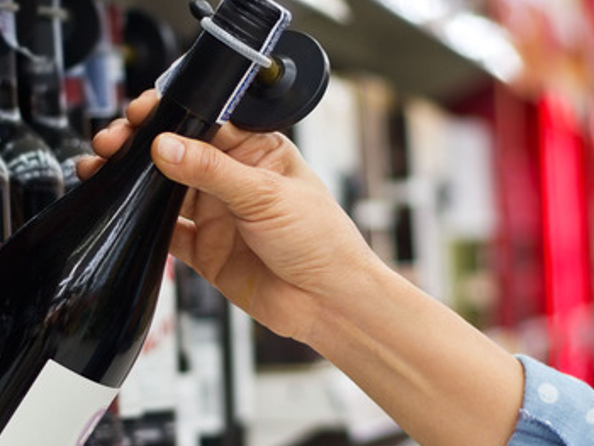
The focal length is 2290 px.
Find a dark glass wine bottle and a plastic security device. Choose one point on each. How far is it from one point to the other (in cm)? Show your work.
Dark glass wine bottle: pixel (65, 319), depth ≈ 104.2 cm
Plastic security device: pixel (275, 77), depth ≈ 106.9 cm
Offset in the image plane ≈ 14.8 cm
Depth offset = 106.9 - 104.2 = 2.7 cm
Total distance = √(offset in the image plane² + depth offset²) = √(14.8² + 2.7²) = 15.0 cm
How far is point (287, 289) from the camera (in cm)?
120.0
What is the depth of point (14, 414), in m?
1.00
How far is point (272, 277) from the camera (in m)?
1.20
